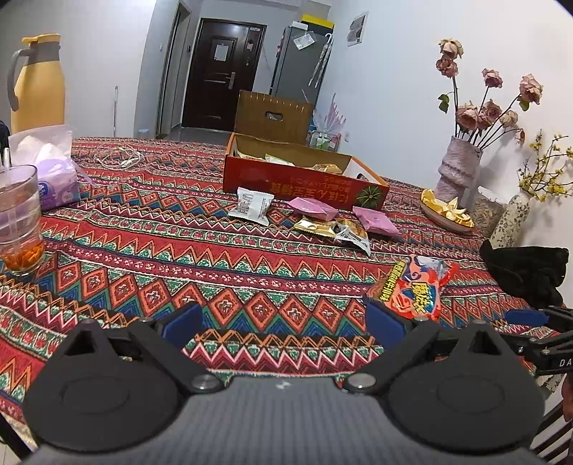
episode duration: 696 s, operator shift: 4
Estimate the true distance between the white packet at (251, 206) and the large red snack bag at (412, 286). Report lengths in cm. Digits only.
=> 26.0
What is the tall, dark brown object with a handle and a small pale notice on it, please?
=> It is a door.
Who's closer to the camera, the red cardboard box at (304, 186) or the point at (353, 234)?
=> point at (353, 234)
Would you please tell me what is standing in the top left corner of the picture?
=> It is a yellow jug with a dark handle.
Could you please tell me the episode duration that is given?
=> 696 s
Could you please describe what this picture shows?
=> A robot's black gripper reaches over a table with a patterned red cloth, which holds an open box, several packets and vases of flowers, with a dark door in the background.
